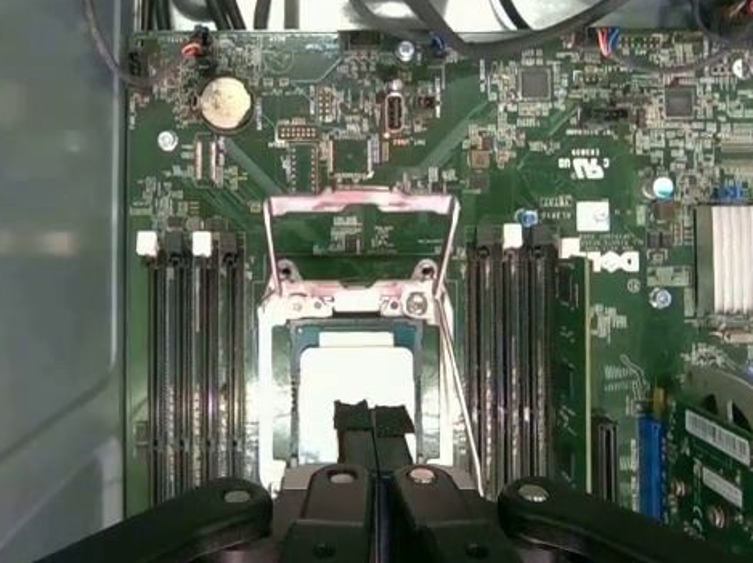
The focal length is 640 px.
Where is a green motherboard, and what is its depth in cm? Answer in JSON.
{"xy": [596, 185], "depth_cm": 25.4}
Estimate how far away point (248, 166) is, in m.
0.25
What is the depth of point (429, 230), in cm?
25.3
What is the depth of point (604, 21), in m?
0.27
